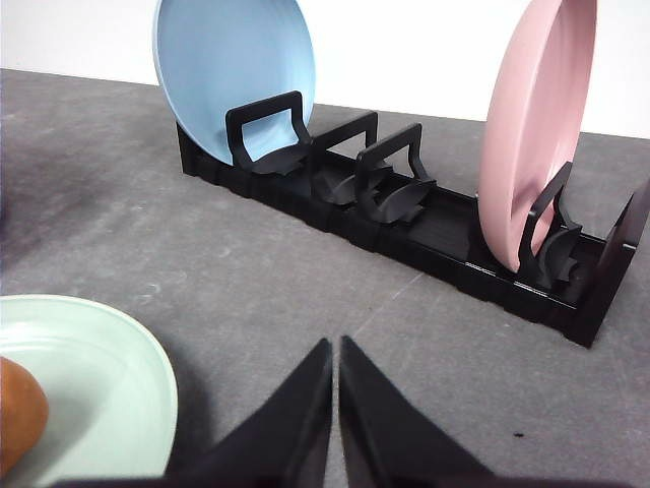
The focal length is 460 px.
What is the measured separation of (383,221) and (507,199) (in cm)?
13.8

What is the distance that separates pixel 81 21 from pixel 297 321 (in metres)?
0.692

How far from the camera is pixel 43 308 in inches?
10.65

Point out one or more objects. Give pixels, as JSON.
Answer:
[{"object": "black rack", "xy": [427, 235]}]

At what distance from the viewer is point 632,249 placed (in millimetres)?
263

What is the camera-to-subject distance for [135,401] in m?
0.239

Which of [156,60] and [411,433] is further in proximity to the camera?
[156,60]

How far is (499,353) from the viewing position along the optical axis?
0.961 feet

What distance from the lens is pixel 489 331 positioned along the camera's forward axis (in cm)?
30.9

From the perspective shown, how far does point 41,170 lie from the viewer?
0.472m

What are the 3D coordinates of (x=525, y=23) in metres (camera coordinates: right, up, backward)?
(0.107, 0.122, -0.257)

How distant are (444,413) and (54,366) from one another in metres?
0.217

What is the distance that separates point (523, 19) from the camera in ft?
0.857

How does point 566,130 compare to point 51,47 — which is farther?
point 51,47

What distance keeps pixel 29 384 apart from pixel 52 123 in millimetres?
487

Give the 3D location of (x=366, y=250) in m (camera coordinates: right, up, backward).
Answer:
(0.027, -0.007, -0.383)

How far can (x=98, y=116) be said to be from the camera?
2.016 ft
